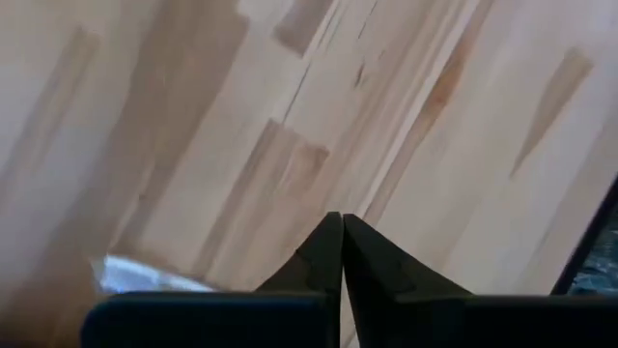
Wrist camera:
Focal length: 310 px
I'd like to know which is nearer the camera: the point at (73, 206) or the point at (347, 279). the point at (347, 279)
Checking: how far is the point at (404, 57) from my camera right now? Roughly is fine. 202mm
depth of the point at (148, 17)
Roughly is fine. 151mm
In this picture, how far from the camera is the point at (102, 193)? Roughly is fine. 158mm
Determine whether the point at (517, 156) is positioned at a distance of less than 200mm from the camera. no
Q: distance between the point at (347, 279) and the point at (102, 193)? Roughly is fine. 137mm
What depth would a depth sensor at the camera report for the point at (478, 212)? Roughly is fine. 252mm
